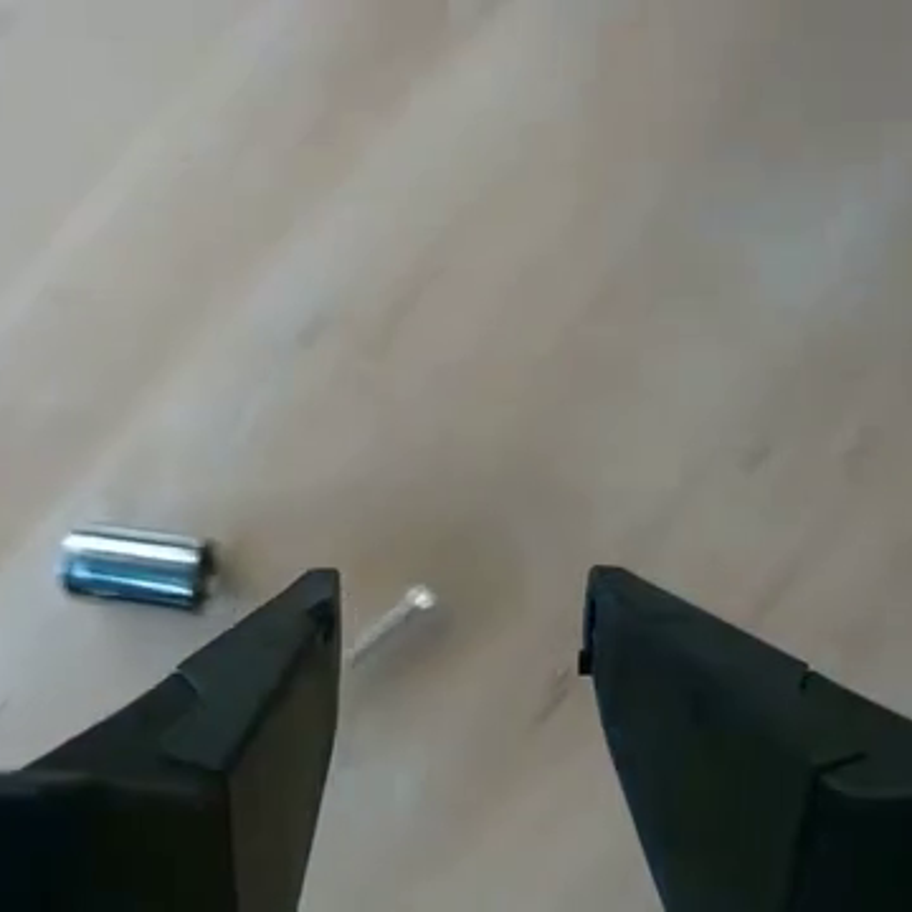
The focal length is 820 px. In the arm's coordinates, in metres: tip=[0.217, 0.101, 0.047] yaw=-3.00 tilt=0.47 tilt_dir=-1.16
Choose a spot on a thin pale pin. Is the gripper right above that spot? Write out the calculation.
Thin pale pin: at (393, 621)
Going straight down, the gripper lands at: (490, 586)
Gap right in the image ~ -0.020 m
Gap up in the image ~ -0.007 m
Image right, in the arm's axes = (cos(yaw), sin(yaw)) = (cos(-3.00), sin(-3.00)) = (-0.990, -0.141)
Image up, in the arm's axes = (-sin(yaw), cos(yaw)) = (0.141, -0.990)
Move = gap right * image right + gap up * image up = -0.020 * (-0.990, -0.141) + (-0.007) * (0.141, -0.990) = (0.019, 0.010) m
Target = tip + move = (0.217, 0.101) + (0.019, 0.010) = (0.236, 0.111) m
Length of the move = sqrt(0.019**2 + 0.010**2) = 0.021 m
Lined up (within 0.02 m)? 0.021 >= 0.02, so no
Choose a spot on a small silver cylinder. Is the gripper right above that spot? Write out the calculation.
Small silver cylinder: at (135, 568)
Going straight down, the gripper lands at: (490, 586)
Gap right in the image ~ -0.073 m
Gap up in the image ~ 0.003 m
Image right, in the arm's axes = (cos(yaw), sin(yaw)) = (cos(-3.00), sin(-3.00)) = (-0.990, -0.141)
Image up, in the arm's axes = (-sin(yaw), cos(yaw)) = (0.141, -0.990)
Move = gap right * image right + gap up * image up = -0.073 * (-0.990, -0.141) + 0.003 * (0.141, -0.990) = (0.073, 0.007) m
Target = tip + move = (0.217, 0.101) + (0.073, 0.007) = (0.290, 0.108) m
Length of the move = sqrt(0.073**2 + 0.007**2) = 0.073 m
Lined up (within 0.02 m)? 0.073 >= 0.02, so no
